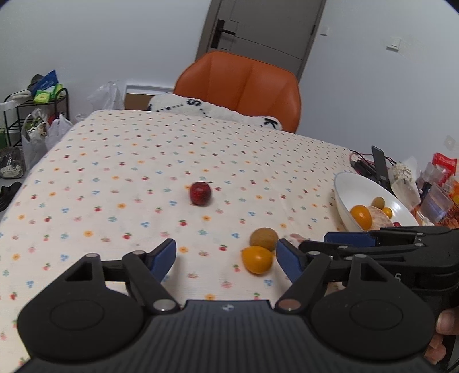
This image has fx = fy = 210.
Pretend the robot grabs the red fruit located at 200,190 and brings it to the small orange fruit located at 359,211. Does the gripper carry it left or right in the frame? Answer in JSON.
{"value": "right"}
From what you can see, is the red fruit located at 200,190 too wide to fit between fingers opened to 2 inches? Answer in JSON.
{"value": false}
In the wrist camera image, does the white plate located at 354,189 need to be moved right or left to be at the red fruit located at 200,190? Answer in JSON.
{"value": "left"}
